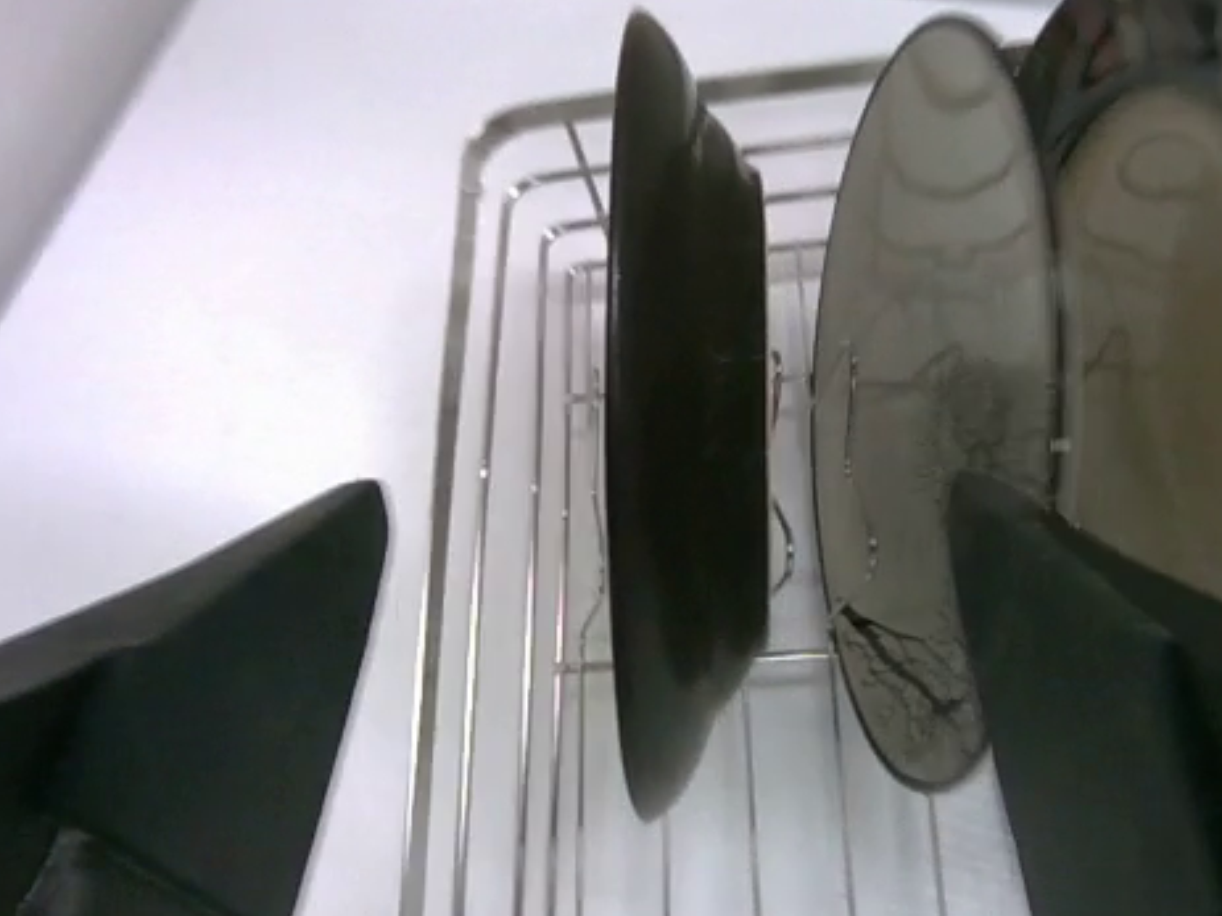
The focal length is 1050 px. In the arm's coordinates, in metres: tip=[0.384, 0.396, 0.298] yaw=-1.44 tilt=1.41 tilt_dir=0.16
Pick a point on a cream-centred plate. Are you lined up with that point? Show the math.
Cream-centred plate: pixel (1199, 365)
Spot straight below the gripper: (826, 787)
Offset right in the image ≈ 0.111 m
Offset up in the image ≈ 0.073 m
Image right, in the arm's axes = (cos(yaw), sin(yaw)) = (cos(-1.44), sin(-1.44)) = (0.130, -0.991)
Image up, in the arm's axes = (-sin(yaw), cos(yaw)) = (0.991, 0.130)
Move = offset right × image right + offset up × image up = 0.111 × (0.130, -0.991) + 0.073 × (0.991, 0.130) = (0.087, -0.101) m
Goal = tip + move = (0.384, 0.396) + (0.087, -0.101) = (0.471, 0.295) m
Distance to move = √(0.087² + (-0.101)²) = 0.133 m
Lined up (within 0.02 m)? 0.133 ≥ 0.02, so no
